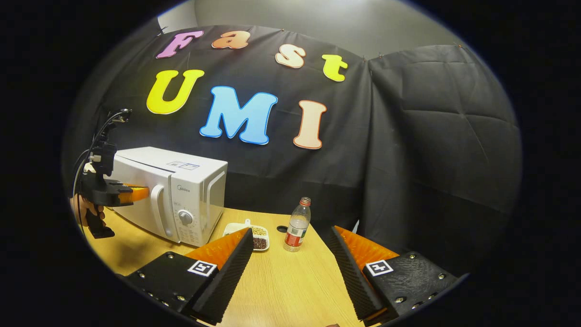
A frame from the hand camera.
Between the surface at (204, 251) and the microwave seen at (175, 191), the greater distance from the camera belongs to the microwave seen at (175, 191).
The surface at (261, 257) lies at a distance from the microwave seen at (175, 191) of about 0.303 meters.
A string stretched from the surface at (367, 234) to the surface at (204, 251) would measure 0.786 meters.
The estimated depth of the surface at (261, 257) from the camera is 0.354 meters.
